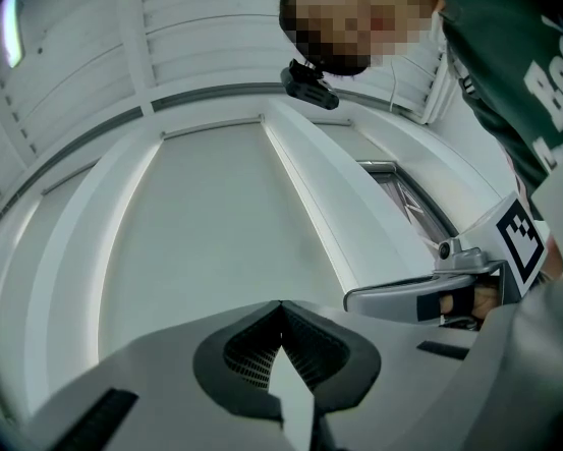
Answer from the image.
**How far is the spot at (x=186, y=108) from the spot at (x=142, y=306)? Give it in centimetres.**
118.3 centimetres

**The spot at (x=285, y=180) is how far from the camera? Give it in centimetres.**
60.9 centimetres

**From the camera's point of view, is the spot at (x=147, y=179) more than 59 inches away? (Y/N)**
N

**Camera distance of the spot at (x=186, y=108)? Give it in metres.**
0.806 metres

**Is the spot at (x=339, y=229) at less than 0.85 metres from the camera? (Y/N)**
Y

